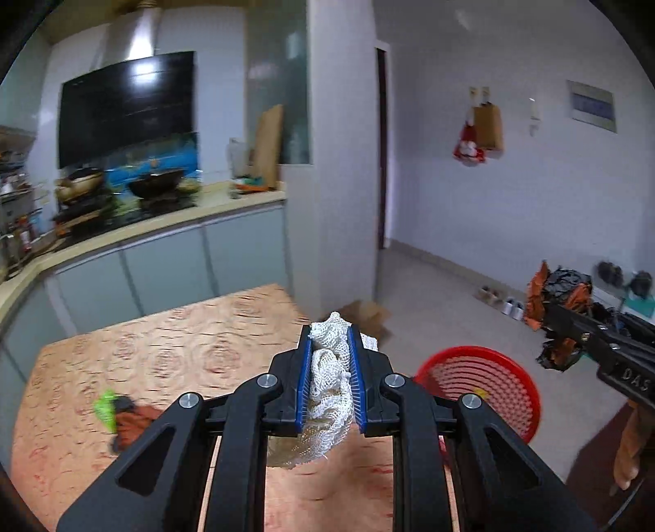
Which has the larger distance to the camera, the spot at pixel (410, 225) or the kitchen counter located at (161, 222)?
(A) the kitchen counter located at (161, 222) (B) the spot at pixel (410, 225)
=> (B) the spot at pixel (410, 225)
